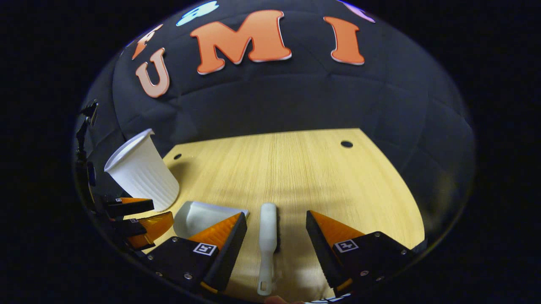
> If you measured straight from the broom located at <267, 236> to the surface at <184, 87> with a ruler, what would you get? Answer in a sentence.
The direct distance between the broom located at <267, 236> and the surface at <184, 87> works out to 61.1 cm.
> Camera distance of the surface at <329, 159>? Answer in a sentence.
Measured from the camera, the surface at <329, 159> is 40.9 cm away.
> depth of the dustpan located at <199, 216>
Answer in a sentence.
In camera coordinates, the dustpan located at <199, 216> has a depth of 27.7 cm.
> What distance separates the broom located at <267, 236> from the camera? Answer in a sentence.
The camera sees the broom located at <267, 236> at a depth of 20.8 cm.
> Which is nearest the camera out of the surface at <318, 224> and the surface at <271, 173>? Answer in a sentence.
Comparing the surface at <318, 224> with the surface at <271, 173>, the nearer to the camera is the surface at <318, 224>.
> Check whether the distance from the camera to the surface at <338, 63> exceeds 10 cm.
yep
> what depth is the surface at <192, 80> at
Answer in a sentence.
The distance from the camera to the surface at <192, 80> comes out to 37.1 cm.
